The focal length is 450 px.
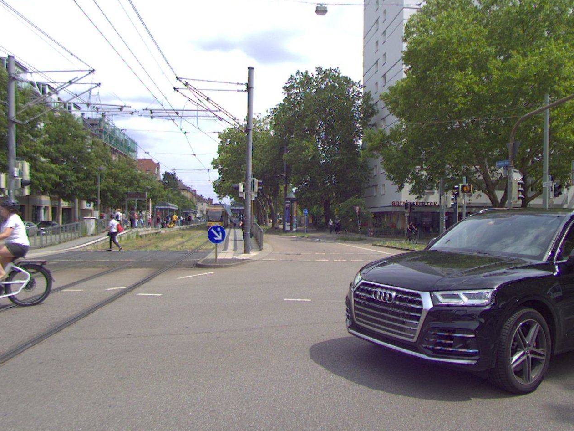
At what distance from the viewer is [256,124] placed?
2975 inches

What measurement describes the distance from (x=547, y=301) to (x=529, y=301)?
36 cm

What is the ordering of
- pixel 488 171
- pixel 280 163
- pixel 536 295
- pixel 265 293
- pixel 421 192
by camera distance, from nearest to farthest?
pixel 536 295 < pixel 265 293 < pixel 488 171 < pixel 421 192 < pixel 280 163

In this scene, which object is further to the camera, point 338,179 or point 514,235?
point 338,179

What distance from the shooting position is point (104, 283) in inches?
379

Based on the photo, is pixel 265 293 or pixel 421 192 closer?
pixel 265 293

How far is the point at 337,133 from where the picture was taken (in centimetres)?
5681

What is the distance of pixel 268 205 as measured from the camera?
79.3m

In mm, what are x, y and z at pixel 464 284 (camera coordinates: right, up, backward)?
(1596, -590, -4032)

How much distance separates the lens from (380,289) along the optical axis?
470cm

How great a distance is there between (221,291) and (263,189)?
69500 millimetres

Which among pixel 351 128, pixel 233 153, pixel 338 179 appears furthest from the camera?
pixel 233 153

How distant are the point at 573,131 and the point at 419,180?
16.0 m

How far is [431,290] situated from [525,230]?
267 cm

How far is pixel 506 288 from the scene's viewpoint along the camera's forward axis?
404 cm

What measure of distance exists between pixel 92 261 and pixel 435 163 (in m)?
27.6

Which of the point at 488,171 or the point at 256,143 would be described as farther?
the point at 256,143

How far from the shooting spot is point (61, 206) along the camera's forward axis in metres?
64.3

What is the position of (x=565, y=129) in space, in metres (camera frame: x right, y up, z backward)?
(17.99, 5.37, -29.06)

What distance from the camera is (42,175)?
3694cm

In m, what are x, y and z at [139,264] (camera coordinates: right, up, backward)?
(-4.46, -1.41, -13.51)

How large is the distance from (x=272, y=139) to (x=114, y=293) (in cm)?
5742

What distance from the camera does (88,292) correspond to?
8.32 m
